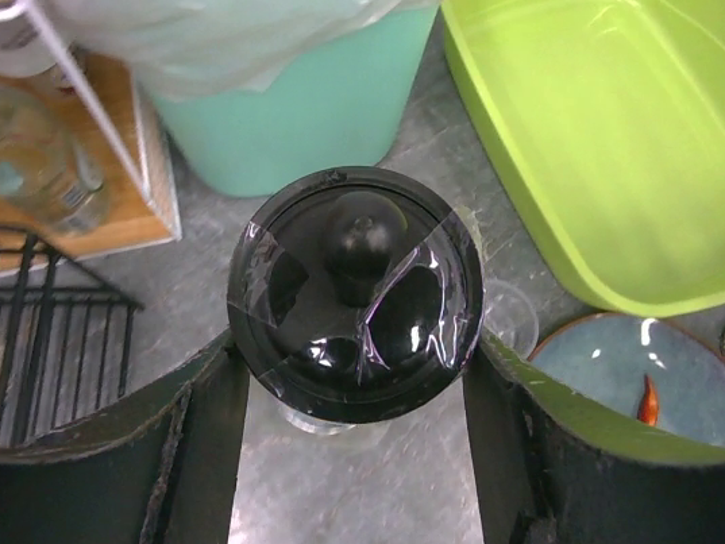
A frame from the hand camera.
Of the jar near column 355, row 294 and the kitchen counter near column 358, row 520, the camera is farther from the kitchen counter.
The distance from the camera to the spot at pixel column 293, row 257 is 0.12 metres.
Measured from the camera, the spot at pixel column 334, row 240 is 0.11 metres away.
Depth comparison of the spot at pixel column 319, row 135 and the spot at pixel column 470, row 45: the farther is the spot at pixel column 470, row 45.
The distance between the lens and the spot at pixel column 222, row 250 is 0.44 metres.
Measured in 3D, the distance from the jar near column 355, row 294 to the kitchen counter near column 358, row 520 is 0.32 metres.
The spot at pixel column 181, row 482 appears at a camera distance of 0.09 metres.
